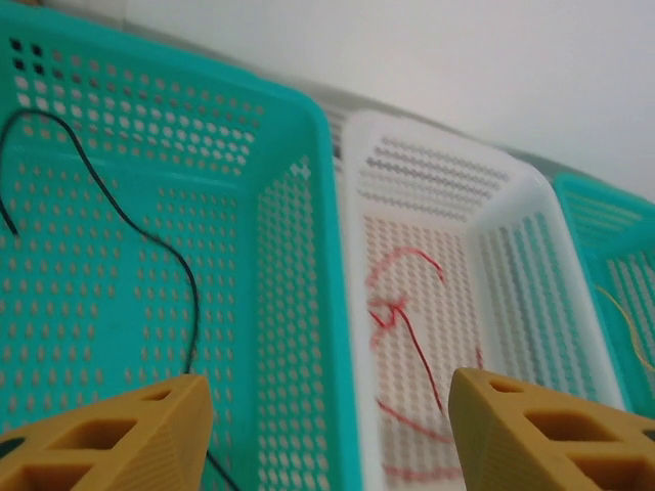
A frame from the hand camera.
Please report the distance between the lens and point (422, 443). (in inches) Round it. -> 14 in
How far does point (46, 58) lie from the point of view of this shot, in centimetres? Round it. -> 26 cm
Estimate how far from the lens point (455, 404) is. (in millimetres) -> 90 mm
